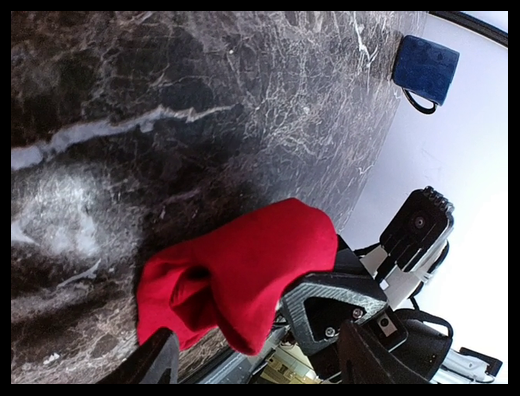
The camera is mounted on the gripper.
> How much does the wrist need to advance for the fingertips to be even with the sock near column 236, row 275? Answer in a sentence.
The fingertips would come level with the sock near column 236, row 275 after a forward move of 9 millimeters.
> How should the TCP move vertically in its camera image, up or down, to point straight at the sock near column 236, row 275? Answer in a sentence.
In the gripper's camera frame, the direction toward the sock near column 236, row 275 is up.
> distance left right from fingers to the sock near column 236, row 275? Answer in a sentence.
To be in line with the sock near column 236, row 275, the fingertips should slide 8 millimeters left.
